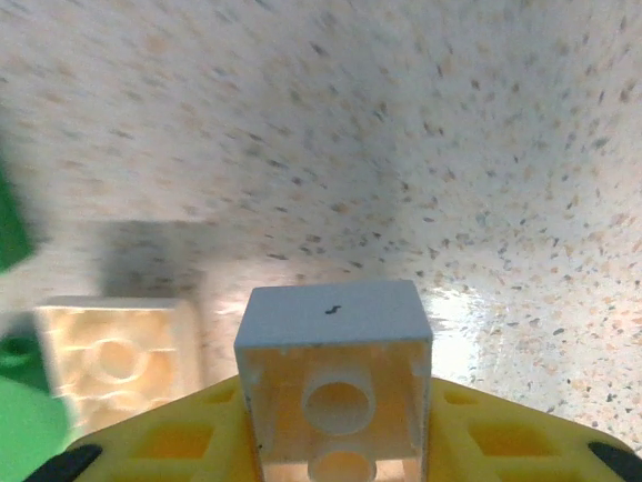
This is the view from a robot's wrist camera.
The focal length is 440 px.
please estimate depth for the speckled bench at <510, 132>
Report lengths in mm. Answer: 114
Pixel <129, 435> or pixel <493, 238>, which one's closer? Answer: pixel <129, 435>
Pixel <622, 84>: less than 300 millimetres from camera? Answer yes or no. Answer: Yes
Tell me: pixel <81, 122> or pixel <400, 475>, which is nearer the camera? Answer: pixel <400, 475>
